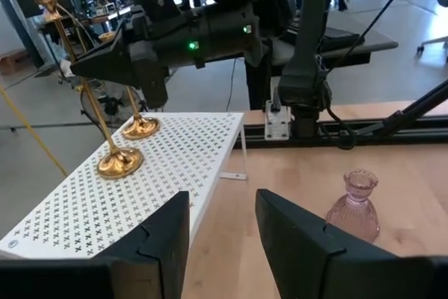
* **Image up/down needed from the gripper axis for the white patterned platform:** Down.
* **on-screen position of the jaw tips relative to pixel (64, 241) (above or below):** Above.
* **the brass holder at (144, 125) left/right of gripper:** Left.
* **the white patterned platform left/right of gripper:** Left.
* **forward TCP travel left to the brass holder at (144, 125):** 13.6 inches.
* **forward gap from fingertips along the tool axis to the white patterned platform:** 7.1 inches.
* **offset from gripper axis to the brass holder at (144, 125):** Left by 3.8 inches, then down by 2.3 inches.
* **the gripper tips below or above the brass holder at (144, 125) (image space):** Below.
